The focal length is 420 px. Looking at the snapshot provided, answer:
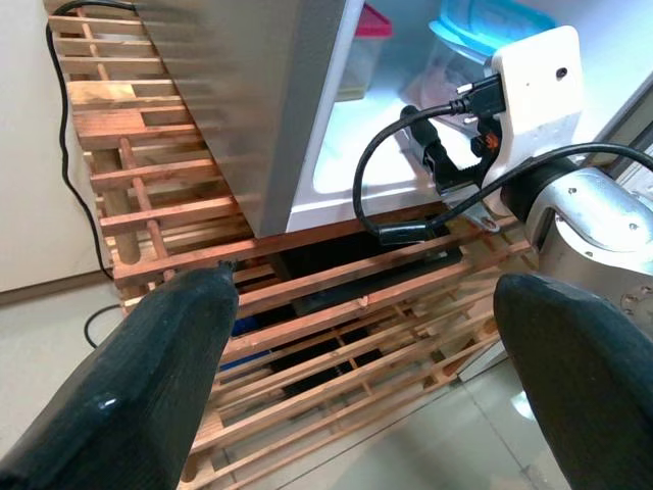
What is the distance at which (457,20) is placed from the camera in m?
0.332

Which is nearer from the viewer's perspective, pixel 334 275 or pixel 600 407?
pixel 600 407

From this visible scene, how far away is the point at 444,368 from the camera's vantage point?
2.865 ft

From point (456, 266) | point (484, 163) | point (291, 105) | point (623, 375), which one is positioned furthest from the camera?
point (456, 266)

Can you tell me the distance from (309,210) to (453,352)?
62.7cm

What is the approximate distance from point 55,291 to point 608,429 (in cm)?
93.7

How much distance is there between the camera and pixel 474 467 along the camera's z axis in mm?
850

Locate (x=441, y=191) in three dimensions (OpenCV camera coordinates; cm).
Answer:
(7.7, -3.7, 29.3)

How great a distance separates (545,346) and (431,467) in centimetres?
88.0

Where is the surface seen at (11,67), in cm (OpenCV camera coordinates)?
(-37.0, -20.4, 47.8)

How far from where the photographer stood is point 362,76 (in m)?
0.357

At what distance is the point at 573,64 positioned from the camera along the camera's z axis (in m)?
0.222

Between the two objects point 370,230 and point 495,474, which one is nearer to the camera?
point 370,230

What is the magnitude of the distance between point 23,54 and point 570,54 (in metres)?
0.556

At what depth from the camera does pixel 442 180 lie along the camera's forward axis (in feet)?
0.951

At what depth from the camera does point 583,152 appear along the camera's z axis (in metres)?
0.235

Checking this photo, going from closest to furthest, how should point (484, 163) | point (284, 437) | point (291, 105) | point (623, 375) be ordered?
point (623, 375)
point (291, 105)
point (484, 163)
point (284, 437)

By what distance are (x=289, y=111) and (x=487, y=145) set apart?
13.0 cm

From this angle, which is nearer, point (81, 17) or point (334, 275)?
point (334, 275)

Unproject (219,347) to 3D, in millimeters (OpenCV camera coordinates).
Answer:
(-24, 23, 90)

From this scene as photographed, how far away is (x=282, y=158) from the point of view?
22.5 centimetres

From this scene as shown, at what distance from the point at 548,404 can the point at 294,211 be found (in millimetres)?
205

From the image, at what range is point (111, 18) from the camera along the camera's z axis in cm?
45.1
